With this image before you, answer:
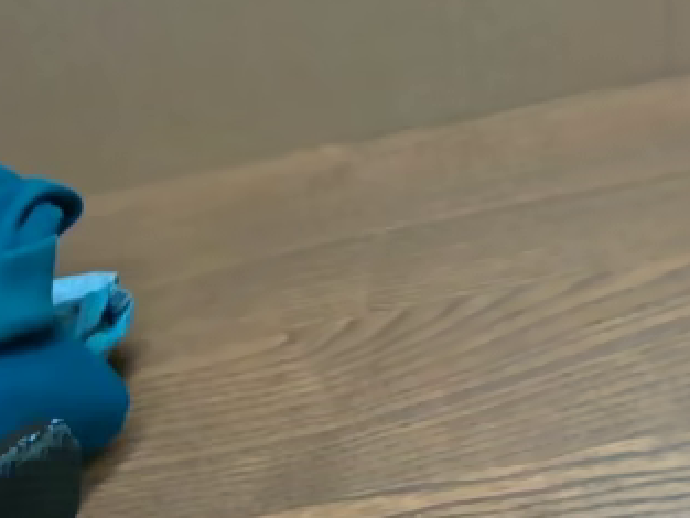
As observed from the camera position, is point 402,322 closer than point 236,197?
Yes

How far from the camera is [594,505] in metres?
0.273

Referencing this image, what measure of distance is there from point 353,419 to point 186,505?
8.1 centimetres

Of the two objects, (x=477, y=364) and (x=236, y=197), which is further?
(x=236, y=197)

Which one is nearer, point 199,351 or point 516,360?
point 516,360

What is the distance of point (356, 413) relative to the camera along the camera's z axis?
1.147 ft

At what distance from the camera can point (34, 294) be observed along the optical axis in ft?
1.070

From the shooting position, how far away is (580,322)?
0.358m

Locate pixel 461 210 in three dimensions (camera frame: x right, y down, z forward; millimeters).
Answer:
(80, -33, 479)

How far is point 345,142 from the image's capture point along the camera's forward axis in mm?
624

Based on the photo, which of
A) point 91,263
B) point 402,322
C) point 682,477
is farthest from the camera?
point 91,263

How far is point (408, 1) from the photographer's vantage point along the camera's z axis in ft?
1.831

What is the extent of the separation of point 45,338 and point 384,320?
168 mm

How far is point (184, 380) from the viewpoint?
0.404 metres

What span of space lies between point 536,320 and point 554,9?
309 mm

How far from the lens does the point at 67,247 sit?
58.0cm

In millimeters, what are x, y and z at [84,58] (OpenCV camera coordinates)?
(-208, -163, 592)

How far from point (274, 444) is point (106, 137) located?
1.249 feet

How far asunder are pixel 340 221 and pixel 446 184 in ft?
0.267

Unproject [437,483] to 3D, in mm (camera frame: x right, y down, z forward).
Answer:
(39, 93, 303)

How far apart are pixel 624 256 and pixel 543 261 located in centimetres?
4.6

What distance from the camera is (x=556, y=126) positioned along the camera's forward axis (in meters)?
0.550

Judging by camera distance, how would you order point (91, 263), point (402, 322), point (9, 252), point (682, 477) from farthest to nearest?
1. point (91, 263)
2. point (402, 322)
3. point (9, 252)
4. point (682, 477)
